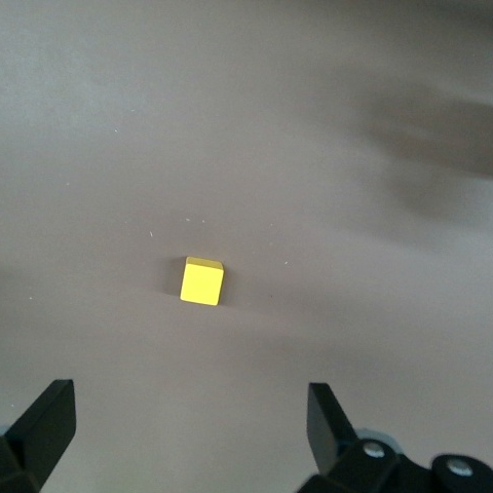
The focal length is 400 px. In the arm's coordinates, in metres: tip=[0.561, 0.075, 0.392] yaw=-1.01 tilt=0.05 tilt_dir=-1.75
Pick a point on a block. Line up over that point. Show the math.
Block: pixel (201, 282)
Where the gripper would land: (199, 247)
Gap right in the image ~ 0.002 m
Gap up in the image ~ -0.039 m
Image right, in the arm's axes = (cos(yaw), sin(yaw)) = (cos(-1.01), sin(-1.01)) = (0.532, -0.847)
Image up, in the arm's axes = (-sin(yaw), cos(yaw)) = (0.847, 0.532)
Move = gap right * image right + gap up * image up = 0.002 * (0.532, -0.847) + (-0.039) * (0.847, 0.532) = (-0.032, -0.022) m
New position = tip + move = (0.561, 0.075) + (-0.032, -0.022) = (0.529, 0.053) m
Distance to move = sqrt((-0.032)**2 + (-0.022)**2) = 0.039 m
Lined up before moving (within 0.02 m)? 0.039 >= 0.02, so no
